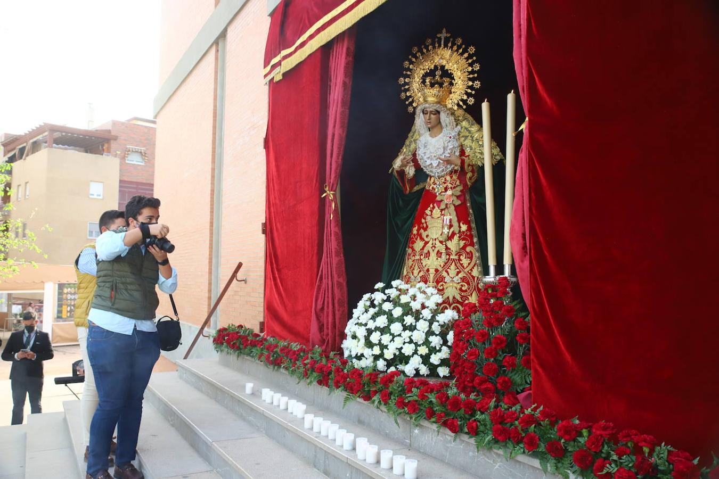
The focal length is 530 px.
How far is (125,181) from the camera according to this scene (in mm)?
27141

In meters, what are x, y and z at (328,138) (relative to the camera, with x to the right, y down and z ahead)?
(-0.27, -0.88, 4.61)

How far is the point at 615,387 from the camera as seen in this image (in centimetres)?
214

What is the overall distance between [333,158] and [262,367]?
198 cm

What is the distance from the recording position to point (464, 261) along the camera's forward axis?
13.6ft

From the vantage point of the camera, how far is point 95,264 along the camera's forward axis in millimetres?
3303

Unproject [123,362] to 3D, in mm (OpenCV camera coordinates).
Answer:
(-1279, 666, 2895)

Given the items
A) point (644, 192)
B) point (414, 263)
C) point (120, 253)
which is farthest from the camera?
point (414, 263)

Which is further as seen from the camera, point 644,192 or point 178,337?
point 178,337

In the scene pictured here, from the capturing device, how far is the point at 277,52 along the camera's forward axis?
529cm

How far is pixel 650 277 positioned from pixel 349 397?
1964 millimetres

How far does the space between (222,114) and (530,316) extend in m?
7.68

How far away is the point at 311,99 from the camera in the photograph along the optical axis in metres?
4.81

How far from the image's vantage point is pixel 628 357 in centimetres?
212

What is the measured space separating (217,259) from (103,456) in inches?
238

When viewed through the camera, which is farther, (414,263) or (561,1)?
(414,263)

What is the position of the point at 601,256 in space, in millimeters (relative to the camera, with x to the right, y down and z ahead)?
(1007, 70, 2219)

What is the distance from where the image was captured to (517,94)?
4719 mm

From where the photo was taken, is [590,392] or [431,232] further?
[431,232]

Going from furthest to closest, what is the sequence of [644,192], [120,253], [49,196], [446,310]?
[49,196] > [446,310] > [120,253] > [644,192]

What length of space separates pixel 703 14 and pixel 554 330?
1374mm

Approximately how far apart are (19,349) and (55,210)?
20840mm

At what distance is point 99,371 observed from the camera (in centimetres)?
285
